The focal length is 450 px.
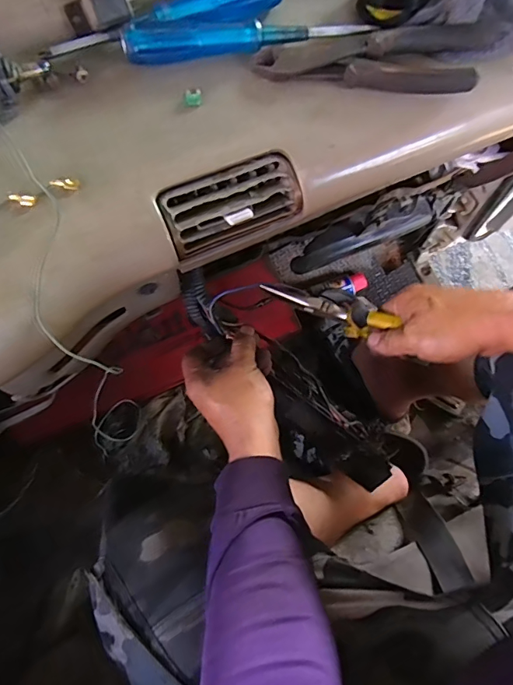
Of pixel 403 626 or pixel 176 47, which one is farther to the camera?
pixel 403 626

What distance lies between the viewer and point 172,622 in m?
0.378

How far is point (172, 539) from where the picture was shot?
0.399m

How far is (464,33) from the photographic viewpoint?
1.159 feet

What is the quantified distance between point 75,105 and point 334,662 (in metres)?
0.450

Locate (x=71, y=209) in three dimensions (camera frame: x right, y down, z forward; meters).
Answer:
(-0.126, -0.090, 0.309)

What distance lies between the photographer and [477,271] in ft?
5.428

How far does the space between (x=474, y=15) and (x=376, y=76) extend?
0.096 metres

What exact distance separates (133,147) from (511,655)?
44.4 centimetres

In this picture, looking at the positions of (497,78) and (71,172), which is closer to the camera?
(71,172)

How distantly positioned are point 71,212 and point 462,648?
1.440ft

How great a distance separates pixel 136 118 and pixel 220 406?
0.253 m

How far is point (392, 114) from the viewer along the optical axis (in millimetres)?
354

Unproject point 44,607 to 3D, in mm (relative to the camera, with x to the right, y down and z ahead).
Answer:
(-298, 372, 637)

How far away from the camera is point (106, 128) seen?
1.105 feet

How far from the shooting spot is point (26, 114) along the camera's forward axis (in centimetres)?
33.1

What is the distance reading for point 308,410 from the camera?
567 mm

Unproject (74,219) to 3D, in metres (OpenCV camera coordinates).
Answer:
(-0.123, -0.083, 0.305)

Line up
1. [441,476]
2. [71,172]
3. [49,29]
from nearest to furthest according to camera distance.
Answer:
1. [71,172]
2. [49,29]
3. [441,476]

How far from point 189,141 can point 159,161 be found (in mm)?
28

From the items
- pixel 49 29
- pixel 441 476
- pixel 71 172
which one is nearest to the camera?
pixel 71 172

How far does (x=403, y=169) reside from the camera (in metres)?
0.377
